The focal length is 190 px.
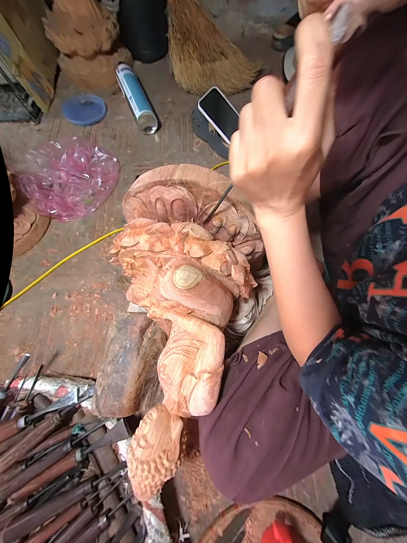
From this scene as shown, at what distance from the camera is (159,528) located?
0.29m

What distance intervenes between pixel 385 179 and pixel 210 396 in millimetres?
393

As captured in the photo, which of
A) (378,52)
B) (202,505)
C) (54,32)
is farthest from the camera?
(54,32)

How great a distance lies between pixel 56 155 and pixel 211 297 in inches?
24.01

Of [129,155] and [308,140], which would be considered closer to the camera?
[308,140]

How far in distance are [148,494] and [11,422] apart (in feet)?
0.88

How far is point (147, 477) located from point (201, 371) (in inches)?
5.34

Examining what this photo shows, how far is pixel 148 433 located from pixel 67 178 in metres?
0.62

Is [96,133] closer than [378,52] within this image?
No

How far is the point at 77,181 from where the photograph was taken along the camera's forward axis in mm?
538

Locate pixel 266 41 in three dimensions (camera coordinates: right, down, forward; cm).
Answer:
(27.5, -99.7, 80.8)

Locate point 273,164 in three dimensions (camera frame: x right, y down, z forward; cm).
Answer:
(5.6, -8.4, 14.7)

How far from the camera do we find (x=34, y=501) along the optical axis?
0.29 metres

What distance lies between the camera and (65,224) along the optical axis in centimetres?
51.7

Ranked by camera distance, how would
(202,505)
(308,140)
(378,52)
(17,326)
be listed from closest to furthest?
(308,140), (378,52), (202,505), (17,326)

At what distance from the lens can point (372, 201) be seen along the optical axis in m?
0.30

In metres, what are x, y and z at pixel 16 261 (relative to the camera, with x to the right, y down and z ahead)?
(-0.477, -0.026, 0.476)

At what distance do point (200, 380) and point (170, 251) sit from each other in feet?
0.55

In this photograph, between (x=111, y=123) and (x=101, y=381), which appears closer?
(x=101, y=381)

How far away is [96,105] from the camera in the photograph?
25.66 inches

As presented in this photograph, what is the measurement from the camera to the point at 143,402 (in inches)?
12.96

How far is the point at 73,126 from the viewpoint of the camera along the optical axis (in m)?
0.62

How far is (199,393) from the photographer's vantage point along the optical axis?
0.23 metres
